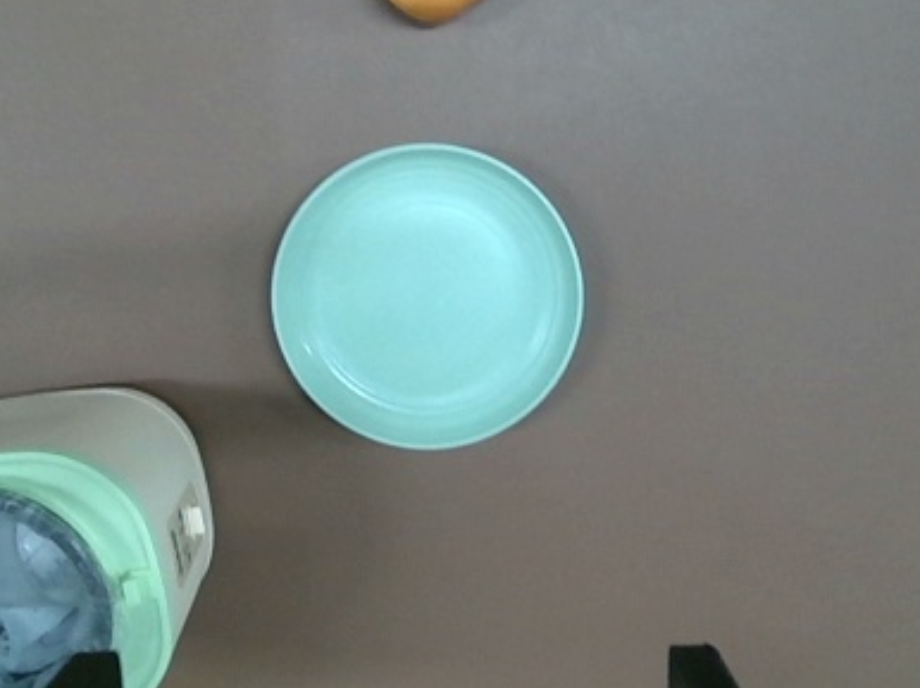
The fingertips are 18.4 inches off the table.
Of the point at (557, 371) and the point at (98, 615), the point at (557, 371) is lower.
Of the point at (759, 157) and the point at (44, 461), the point at (44, 461) is higher.
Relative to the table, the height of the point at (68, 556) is 7.1 inches.
